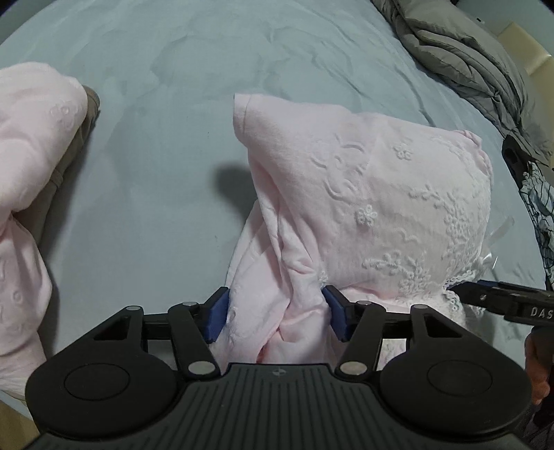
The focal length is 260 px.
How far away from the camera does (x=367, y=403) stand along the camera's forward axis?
4.6cm

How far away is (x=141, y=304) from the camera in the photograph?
14.6cm

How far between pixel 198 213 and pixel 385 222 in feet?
0.41

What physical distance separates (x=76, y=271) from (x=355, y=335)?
0.17 meters

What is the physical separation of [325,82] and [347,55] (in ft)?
0.38

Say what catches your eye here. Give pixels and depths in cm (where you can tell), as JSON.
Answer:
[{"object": "pale pink garment", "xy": [364, 208], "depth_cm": 12.9}, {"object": "grey quilted duvet", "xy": [467, 52]}, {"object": "dark patterned cloth", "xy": [540, 215]}, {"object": "light blue bed sheet", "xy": [156, 190], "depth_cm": 17.4}]

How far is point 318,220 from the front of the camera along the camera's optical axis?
0.13 meters

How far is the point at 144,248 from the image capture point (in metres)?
0.16

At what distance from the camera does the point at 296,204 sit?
0.438 feet

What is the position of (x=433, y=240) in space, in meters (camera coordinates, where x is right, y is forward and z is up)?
(0.088, 0.130, -0.005)

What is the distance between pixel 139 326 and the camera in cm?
7.6

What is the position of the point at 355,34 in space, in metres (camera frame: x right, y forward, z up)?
(0.150, 0.388, 0.391)

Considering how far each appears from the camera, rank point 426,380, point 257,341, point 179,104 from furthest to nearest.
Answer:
point 179,104 > point 257,341 > point 426,380

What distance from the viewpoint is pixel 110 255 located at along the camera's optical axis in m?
0.15

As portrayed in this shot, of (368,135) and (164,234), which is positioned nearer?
(368,135)

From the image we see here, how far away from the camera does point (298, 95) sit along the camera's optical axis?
0.833 ft

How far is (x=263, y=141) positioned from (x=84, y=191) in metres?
0.14

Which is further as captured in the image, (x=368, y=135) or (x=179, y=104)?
(x=179, y=104)
